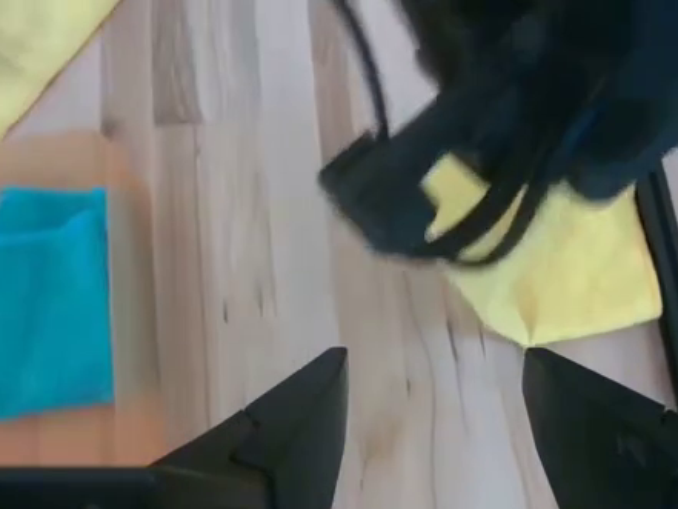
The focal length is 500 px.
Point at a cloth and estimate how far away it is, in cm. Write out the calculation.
Location: (13, 362)
Opposite edges: (10, 189), (10, 417)
Span in the image = 417 − 189 = 228 px
Actual span ≈ 16.2 cm
Depth = focal length × actual span ÷ span in the image = 500 × 16.2 ÷ 228 = 35.5 cm
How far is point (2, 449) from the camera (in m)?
0.348
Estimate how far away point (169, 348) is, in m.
0.360
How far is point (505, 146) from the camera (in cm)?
18.5
